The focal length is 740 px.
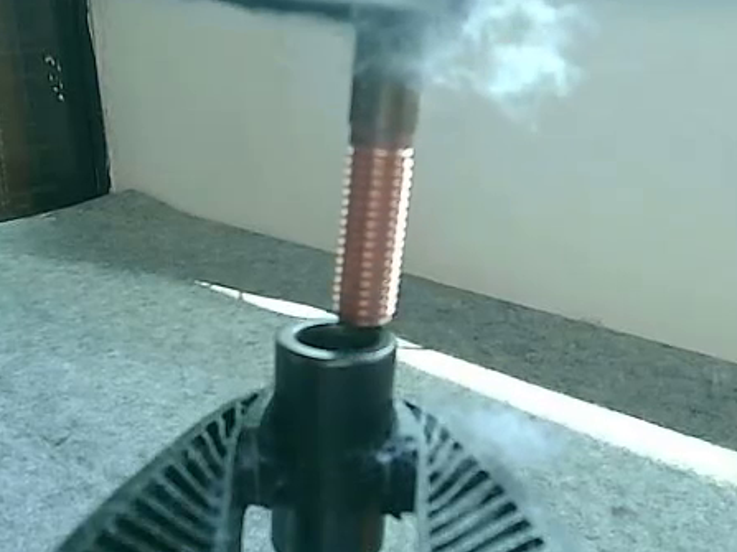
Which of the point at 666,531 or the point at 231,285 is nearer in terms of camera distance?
the point at 666,531

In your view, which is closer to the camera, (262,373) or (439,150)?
(262,373)

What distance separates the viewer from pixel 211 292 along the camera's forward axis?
1.835 feet

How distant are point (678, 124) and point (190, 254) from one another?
1.283 feet

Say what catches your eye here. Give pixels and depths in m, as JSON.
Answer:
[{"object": "black sleeve", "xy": [332, 450], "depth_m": 0.107}]

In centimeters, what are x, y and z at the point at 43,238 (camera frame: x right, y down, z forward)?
(-29.1, -3.4, 66.9)

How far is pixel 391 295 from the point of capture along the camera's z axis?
10.8 centimetres

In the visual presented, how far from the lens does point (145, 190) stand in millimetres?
780

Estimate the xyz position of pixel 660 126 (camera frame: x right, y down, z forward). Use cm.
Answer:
(17.7, -9.1, 45.2)

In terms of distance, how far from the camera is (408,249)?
594 millimetres

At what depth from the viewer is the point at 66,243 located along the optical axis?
25.80 inches

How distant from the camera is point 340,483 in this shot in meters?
0.108

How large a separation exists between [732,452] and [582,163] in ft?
0.660

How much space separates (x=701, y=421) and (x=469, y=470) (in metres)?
0.350

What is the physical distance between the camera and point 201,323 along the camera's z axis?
1.676 ft

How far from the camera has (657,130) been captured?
1.486ft

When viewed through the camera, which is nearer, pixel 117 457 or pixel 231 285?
pixel 117 457

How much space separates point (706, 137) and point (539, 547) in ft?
1.344
